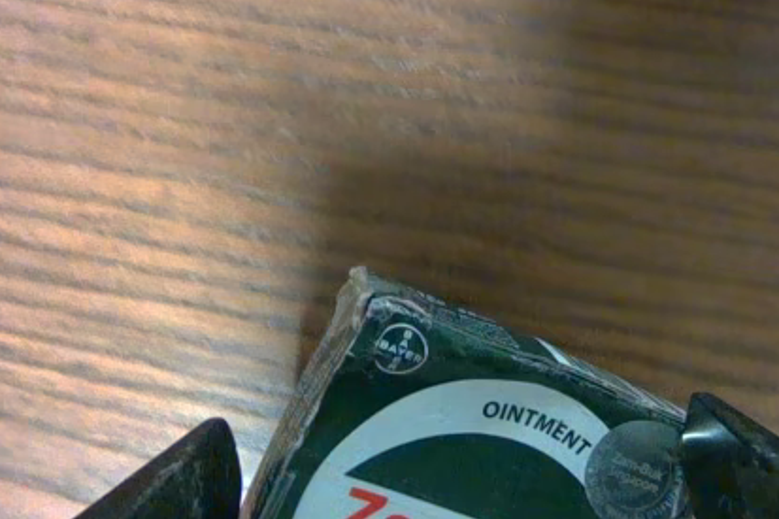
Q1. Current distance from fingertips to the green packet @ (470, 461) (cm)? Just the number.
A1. 1.4

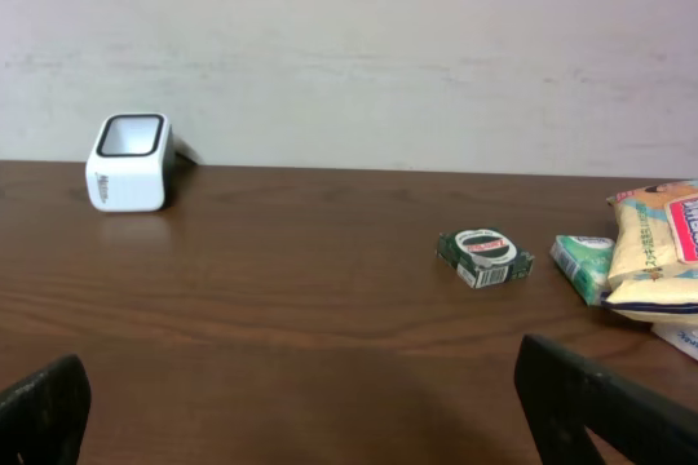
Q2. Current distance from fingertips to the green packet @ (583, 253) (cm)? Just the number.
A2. 38.9

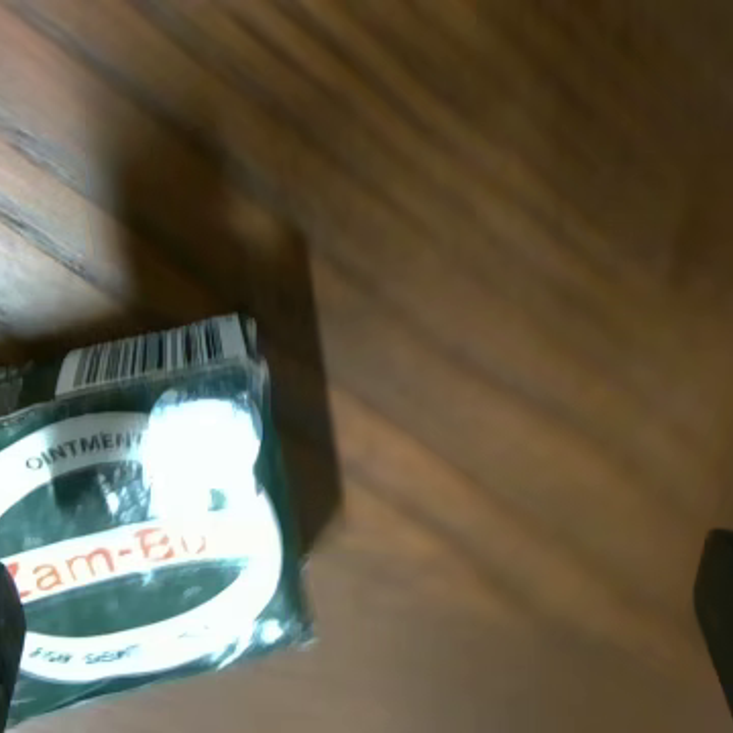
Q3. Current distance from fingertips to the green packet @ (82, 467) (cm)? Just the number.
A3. 4.6

